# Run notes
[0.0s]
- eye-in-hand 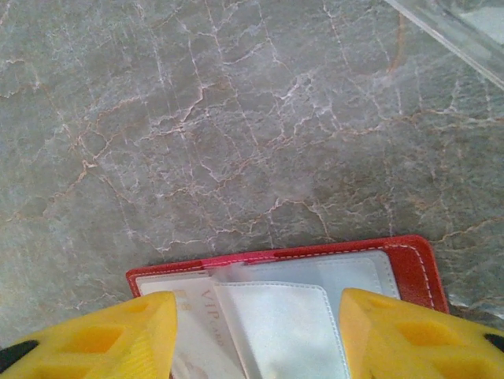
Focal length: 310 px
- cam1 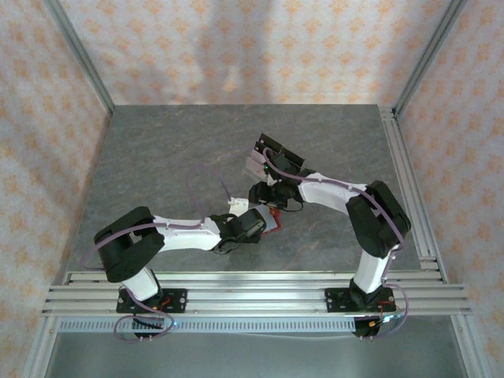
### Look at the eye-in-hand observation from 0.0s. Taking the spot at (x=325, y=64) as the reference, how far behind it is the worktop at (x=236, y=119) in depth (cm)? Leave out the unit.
2

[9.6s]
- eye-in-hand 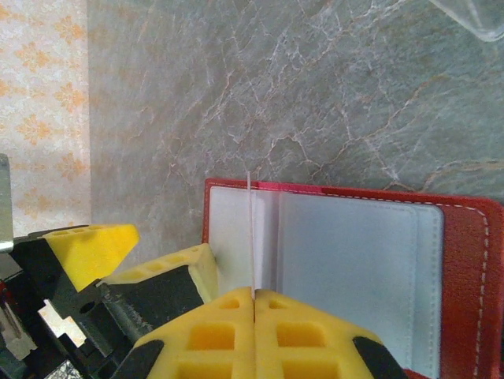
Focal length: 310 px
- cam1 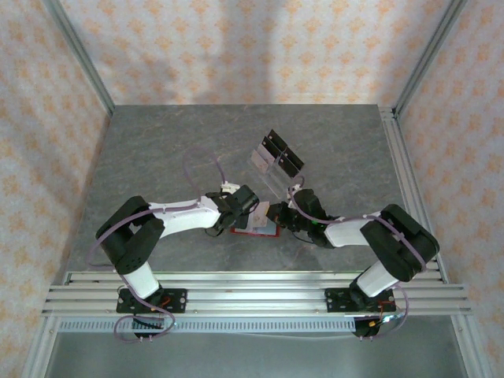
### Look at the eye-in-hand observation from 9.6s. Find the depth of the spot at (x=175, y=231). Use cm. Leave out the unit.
25

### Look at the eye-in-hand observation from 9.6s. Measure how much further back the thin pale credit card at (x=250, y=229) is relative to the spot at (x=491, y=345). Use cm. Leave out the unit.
7

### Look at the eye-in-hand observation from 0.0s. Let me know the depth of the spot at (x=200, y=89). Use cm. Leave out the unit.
14

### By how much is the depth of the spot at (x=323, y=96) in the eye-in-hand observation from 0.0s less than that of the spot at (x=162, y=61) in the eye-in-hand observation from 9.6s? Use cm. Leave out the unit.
16

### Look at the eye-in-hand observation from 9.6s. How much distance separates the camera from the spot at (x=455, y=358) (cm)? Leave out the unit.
8

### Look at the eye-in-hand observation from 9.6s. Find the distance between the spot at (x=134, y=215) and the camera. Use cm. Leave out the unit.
35

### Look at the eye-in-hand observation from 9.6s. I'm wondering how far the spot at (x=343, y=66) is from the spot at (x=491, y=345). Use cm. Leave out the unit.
10

